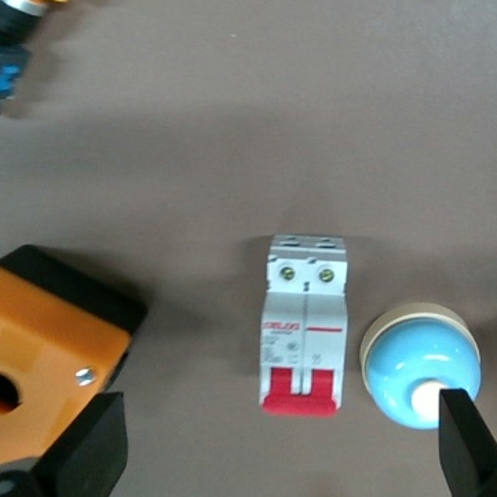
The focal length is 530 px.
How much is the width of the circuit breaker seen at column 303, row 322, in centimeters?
Looks like 3.6 cm.

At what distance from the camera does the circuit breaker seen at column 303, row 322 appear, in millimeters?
I'd estimate 222 mm.

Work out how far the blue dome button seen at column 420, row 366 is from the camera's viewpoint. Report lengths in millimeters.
Close to 257 mm.

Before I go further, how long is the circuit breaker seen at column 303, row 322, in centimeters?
That's around 8.2 cm.

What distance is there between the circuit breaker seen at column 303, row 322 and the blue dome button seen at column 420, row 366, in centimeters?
It comes to 7.2 cm.

